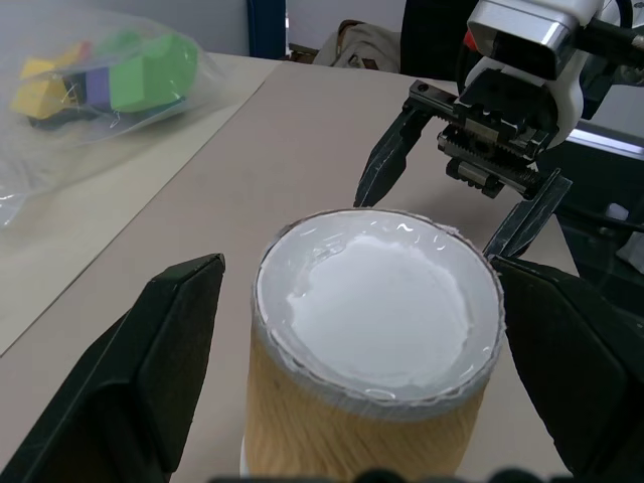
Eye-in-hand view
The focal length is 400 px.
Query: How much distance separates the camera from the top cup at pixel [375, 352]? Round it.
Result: 0.07 metres
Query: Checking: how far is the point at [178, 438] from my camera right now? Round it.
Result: 0.07 metres
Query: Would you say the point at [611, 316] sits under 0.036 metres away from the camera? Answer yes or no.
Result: no
